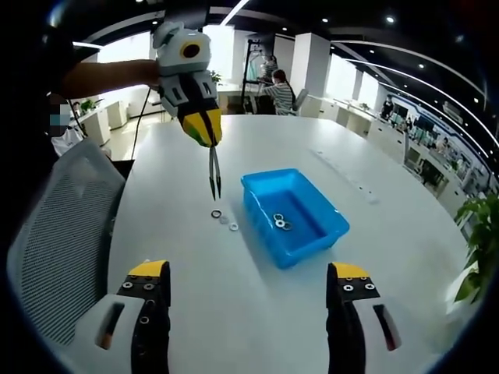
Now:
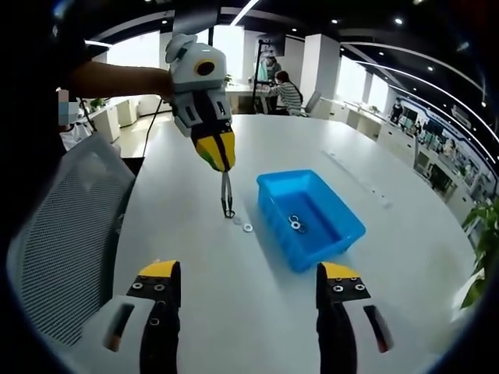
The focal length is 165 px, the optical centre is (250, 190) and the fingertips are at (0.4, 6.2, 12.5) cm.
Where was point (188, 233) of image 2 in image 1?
[176, 233]
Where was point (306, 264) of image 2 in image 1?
[290, 261]
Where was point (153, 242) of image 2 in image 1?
[143, 244]
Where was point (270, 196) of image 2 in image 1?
[255, 196]
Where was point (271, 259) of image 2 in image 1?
[257, 256]
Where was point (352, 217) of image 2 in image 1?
[336, 214]
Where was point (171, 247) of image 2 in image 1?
[161, 248]
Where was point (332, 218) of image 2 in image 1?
[317, 215]
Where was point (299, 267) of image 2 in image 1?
[284, 264]
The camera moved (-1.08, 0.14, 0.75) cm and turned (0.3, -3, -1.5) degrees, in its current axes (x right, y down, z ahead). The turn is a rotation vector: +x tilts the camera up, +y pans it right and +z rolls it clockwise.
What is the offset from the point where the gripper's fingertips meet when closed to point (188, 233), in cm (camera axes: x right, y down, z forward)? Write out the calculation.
Same point in image 1: (176, 233)
Lens distortion: small
Corrected for the turn = (176, 233) rotated by (-0.3, 3, 1.5) degrees = (185, 231)
Disparity in x = 185 - 188 = -3 px, too small to triangulate
Depth by eye: about 24.0 cm
Right of the camera: about -9.8 cm
Down from the camera: about 6.7 cm
Offset = (right, down, depth) - fingertips = (-9.8, 6.7, 24.0) - (0.4, 6.2, 12.5) = (-10.2, 0.5, 11.5) cm
Between the fingers? no
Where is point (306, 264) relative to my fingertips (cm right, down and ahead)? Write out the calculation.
Same point in image 1: (290, 261)
Lens distortion: too large to triangulate
Depth by eye: about 17.4 cm
Right of the camera: about 6.6 cm
Down from the camera: about 8.8 cm
Offset = (right, down, depth) - fingertips = (6.6, 8.8, 17.4) - (0.4, 6.2, 12.5) = (6.2, 2.6, 4.9) cm
Between the fingers? no
